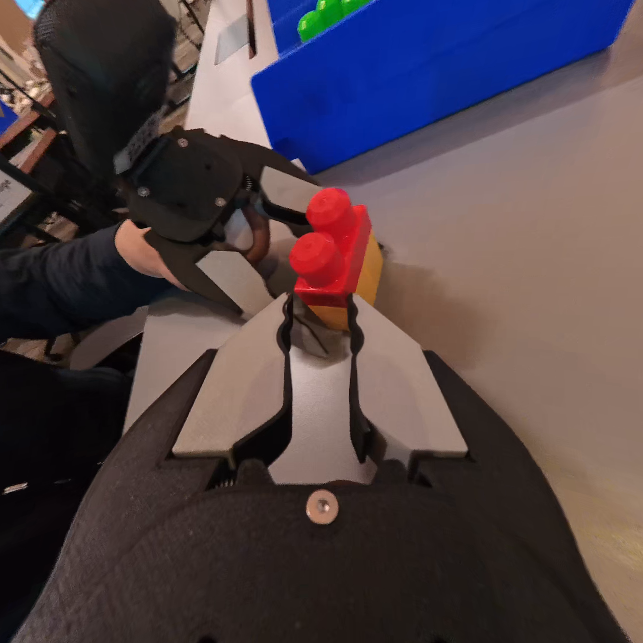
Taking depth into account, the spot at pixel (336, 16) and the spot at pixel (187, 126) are 37.5 centimeters apart.
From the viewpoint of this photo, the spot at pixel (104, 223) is 182.4 centimeters away.
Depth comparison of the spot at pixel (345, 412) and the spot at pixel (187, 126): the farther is the spot at pixel (187, 126).
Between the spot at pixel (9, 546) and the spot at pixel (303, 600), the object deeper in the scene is the spot at pixel (9, 546).
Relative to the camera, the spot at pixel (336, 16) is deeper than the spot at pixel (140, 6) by 20.3 centimeters.
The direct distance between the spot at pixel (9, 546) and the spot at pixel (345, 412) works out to 35.4 centimeters.
